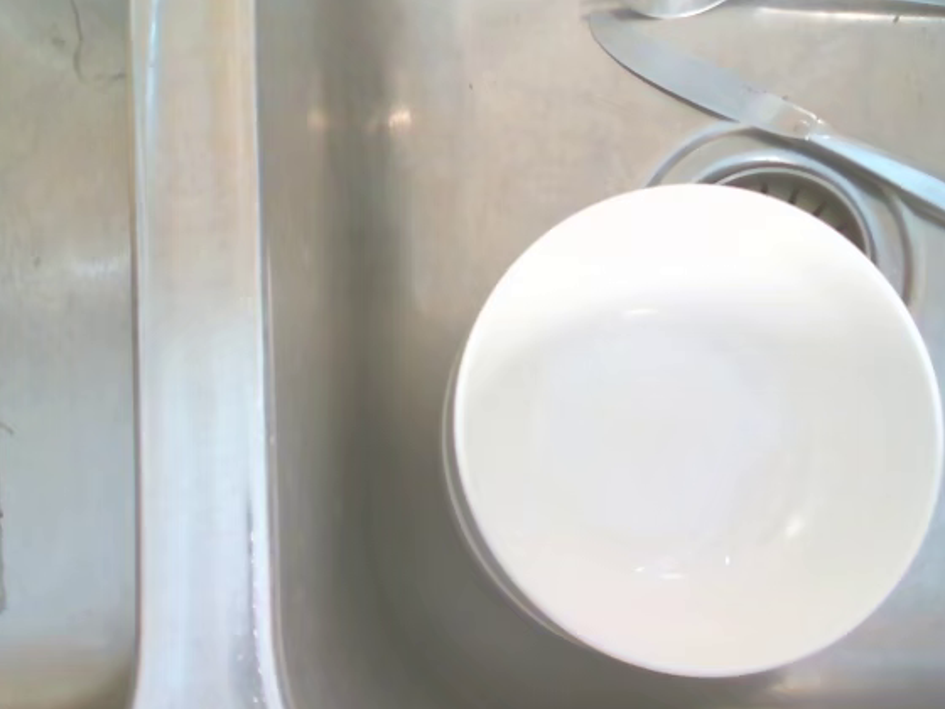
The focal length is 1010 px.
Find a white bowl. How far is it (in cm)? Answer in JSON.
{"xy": [696, 429], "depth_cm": 32.8}
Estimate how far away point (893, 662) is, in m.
0.402
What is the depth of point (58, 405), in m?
0.405
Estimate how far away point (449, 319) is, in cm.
40.8
